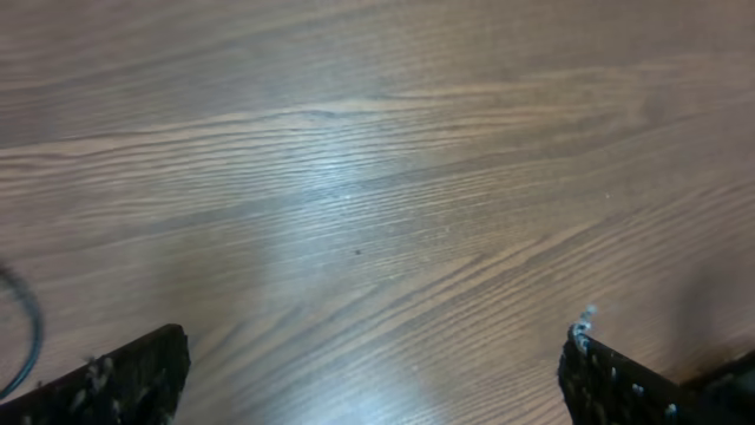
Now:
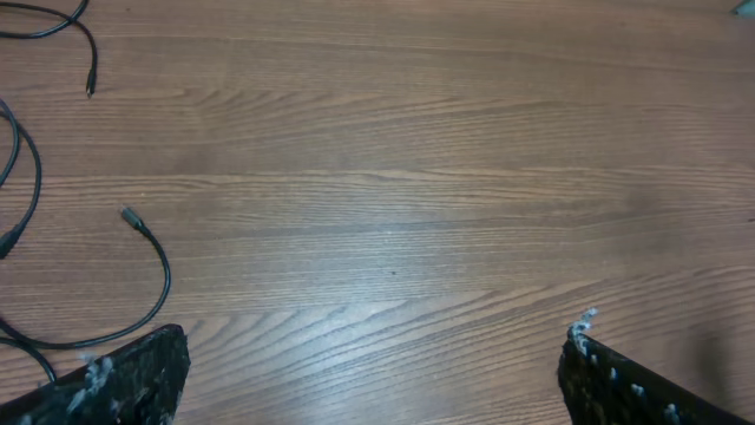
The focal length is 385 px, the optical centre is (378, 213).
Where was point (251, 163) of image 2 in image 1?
[125, 114]
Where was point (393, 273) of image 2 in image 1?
[357, 252]
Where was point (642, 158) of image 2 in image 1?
[665, 47]
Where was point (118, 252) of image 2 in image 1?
out of view
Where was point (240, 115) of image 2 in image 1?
[84, 25]
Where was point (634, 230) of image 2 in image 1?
[644, 150]
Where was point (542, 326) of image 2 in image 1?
[534, 287]
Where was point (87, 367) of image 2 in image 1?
on the gripper
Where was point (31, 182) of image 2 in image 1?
out of view
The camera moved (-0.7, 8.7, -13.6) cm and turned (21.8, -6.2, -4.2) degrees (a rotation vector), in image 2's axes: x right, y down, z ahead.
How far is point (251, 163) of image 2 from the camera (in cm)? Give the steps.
In image 1: (125, 114)
Lens distortion: small
With the camera's turn undone = (125, 114) rotated by (-21.8, 6.2, 4.2) degrees = (189, 249)
Parallax in y = 249 - 163 = 86 px
Pixels from centre = 249 - 213 = 36 px
Depth = (focal length · move down - pixels from centre · move ahead) / parallax = (385 · 8.7 - 36 · (-13.6)) / 86 = (3349.5 - (-489.6)) / 86 = 3839.1 / 86 = 44.6 cm
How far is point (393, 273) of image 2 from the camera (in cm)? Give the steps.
In image 1: (357, 252)
Lens distortion: small
With the camera's turn undone = (357, 252) rotated by (-21.8, 6.2, 4.2) degrees = (390, 414)
Parallax in y = 414 - 273 = 141 px
Pixels from centre = 414 - 213 = 201 px
Depth = (focal length · move down - pixels from centre · move ahead) / parallax = (385 · 8.7 - 201 · (-13.6)) / 141 = (3349.5 - (-2733.6)) / 141 = 6083.1 / 141 = 43.1 cm
